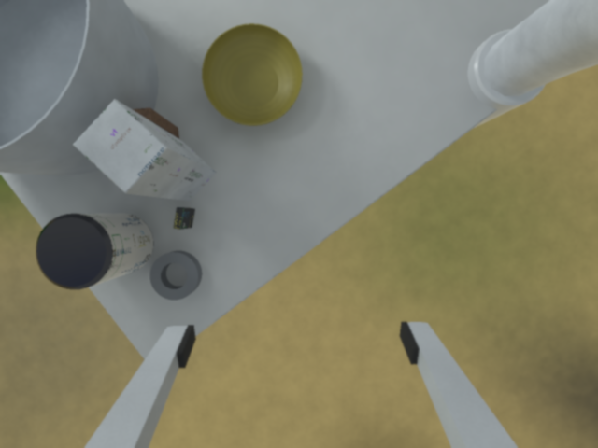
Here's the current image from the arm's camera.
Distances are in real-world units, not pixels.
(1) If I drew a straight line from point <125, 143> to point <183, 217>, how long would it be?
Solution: ~5.6 inches
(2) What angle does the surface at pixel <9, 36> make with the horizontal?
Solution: ~0°
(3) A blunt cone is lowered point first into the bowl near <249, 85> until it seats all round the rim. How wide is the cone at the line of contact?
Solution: ~4.5 inches
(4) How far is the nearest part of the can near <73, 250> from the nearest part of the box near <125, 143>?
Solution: ~2.2 inches
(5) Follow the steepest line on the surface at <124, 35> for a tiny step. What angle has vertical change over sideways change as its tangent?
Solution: ~88°
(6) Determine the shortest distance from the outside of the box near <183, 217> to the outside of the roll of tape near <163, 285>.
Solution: ~1.2 inches
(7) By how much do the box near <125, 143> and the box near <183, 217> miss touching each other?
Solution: ~0.3 inches
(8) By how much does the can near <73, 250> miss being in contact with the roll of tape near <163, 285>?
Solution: ~0.4 inches
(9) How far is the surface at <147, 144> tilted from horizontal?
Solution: ~0°
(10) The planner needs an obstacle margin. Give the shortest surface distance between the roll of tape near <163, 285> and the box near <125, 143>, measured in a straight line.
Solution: ~2.5 inches
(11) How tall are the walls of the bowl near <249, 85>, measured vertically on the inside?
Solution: ~1.1 inches
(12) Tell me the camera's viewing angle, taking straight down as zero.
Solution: ~2°
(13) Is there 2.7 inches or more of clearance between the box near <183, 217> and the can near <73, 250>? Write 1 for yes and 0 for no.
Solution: 0
